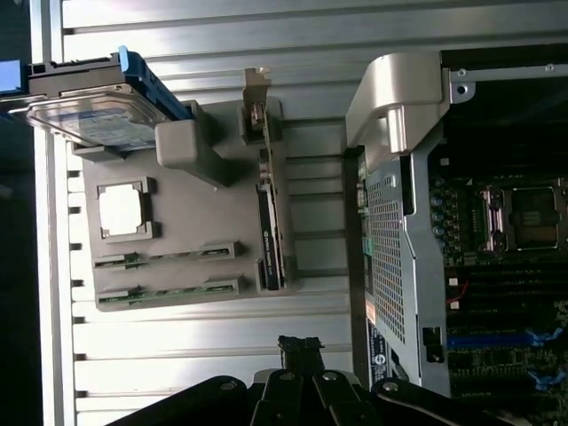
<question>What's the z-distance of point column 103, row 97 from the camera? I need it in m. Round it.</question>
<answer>The camera is 0.23 m from point column 103, row 97.</answer>
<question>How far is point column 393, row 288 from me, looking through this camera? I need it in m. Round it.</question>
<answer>I'd say 0.24 m.</answer>
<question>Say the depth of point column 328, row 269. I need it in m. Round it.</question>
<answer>Depth: 0.36 m.</answer>
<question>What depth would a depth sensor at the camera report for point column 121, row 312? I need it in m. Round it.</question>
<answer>0.37 m from the camera.</answer>
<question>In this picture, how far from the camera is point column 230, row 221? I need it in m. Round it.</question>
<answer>The depth is 0.36 m.</answer>
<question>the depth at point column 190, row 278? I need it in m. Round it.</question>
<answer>That's 0.36 m.</answer>
